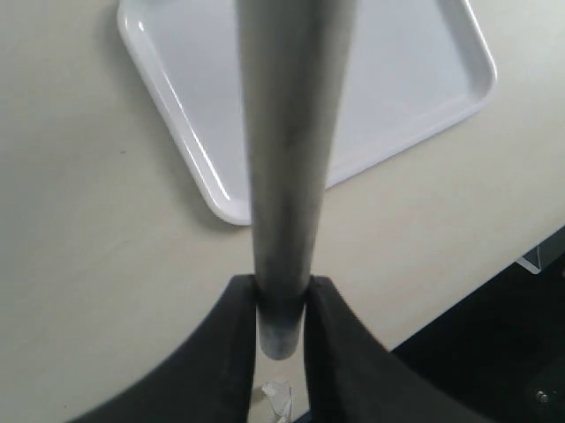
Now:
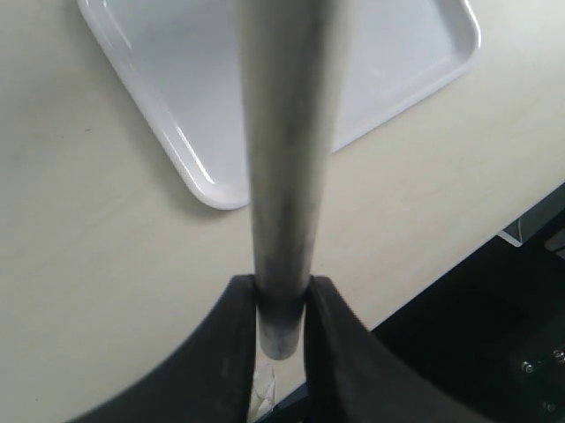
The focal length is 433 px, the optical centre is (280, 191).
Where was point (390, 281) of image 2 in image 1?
[406, 305]
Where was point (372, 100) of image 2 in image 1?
[391, 129]
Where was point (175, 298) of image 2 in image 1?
[198, 313]
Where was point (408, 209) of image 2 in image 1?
[425, 235]
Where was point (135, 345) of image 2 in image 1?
[158, 358]
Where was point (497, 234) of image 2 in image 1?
[515, 261]
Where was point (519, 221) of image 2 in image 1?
[538, 248]
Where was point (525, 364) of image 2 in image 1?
[540, 393]
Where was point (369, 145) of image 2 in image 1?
[388, 172]
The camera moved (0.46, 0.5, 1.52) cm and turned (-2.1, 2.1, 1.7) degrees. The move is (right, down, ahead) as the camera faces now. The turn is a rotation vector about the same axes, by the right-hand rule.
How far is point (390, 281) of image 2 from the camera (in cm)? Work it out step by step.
Match in image 1: (406, 305)
Lens distortion: small
Corrected for the turn = (406, 305) rotated by (2.1, -2.1, -1.7) degrees = (391, 284)
Parallax in y = 284 - 281 = 3 px, too small to triangulate
Depth ~ 35.3 cm
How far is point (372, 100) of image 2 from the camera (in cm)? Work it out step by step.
Match in image 1: (391, 129)
Lens distortion: small
Corrected for the turn = (391, 129) rotated by (2.1, -2.1, -1.7) degrees = (373, 110)
Parallax in y = 110 - 100 = 10 px
Pixels from centre = 110 - 191 = -81 px
Depth = (focal length * move down - pixels from centre * move ahead) / parallax = (433 * 0.5 - (-81) * 1.52) / 10 = (216.5 - (-123.12)) / 10 = 339.62 / 10 = 34.0 cm
